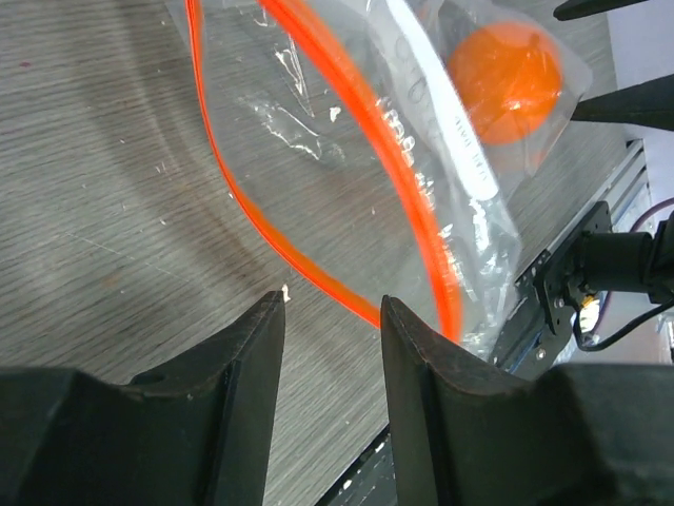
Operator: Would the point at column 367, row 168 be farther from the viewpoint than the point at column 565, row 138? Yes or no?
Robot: No
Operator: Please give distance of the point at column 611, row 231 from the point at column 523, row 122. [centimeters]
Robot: 33.2 cm
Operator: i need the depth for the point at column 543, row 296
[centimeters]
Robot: 39.9 cm
